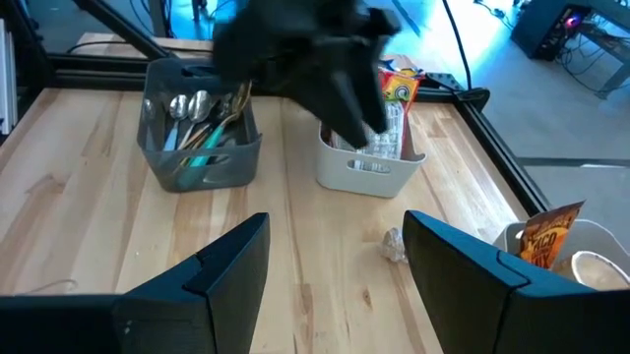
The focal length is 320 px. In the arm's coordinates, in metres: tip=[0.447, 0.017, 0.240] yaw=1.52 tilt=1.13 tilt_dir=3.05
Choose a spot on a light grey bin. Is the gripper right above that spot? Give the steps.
Light grey bin: at (589, 237)
Where the gripper would land: below the image
Gap right in the image ≈ 0.322 m
Gap up in the image ≈ 0.137 m
Image right, in the arm's axes = (cos(yaw), sin(yaw)) = (cos(1.52), sin(1.52)) = (0.051, 0.999)
Image up, in the arm's axes = (-sin(yaw), cos(yaw)) = (-0.999, 0.051)
Move = gap right * image right + gap up * image up = 0.322 * (0.051, 0.999) + 0.137 * (-0.999, 0.051) = (-0.120, 0.329) m
Goal = tip + move = (0.447, 0.017) + (-0.120, 0.329) = (0.327, 0.346) m
Distance to move = sqrt((-0.120)^2 + 0.329^2) = 0.350 m
Lined up (within 0.02 m)? 0.350 >= 0.02, so no
